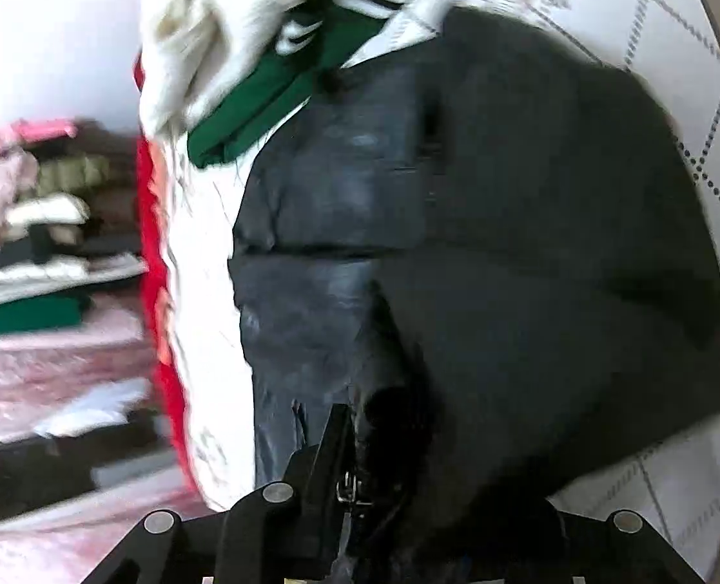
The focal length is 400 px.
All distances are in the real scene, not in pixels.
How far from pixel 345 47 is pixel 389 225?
121mm

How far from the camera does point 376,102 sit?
159 mm

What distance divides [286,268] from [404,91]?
3.90 inches

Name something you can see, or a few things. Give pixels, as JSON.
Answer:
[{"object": "fluffy white garment", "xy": [214, 7]}, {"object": "jacket", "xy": [524, 232]}]

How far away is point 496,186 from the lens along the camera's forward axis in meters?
0.112

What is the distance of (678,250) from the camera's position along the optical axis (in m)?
0.077

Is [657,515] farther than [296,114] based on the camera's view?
No

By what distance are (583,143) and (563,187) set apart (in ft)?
0.048

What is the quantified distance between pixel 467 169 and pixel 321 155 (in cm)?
8.6

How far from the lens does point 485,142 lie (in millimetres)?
115

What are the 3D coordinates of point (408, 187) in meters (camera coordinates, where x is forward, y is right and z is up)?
(0.147, 0.018, 0.040)

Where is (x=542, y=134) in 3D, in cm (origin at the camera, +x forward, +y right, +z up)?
(10.0, 5.2, 4.7)

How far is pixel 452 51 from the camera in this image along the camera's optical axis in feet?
0.422

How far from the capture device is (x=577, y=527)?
0.191 ft

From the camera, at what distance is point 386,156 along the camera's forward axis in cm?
15.5

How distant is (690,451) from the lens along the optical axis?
8.5 centimetres

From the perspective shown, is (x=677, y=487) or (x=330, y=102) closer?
(x=677, y=487)
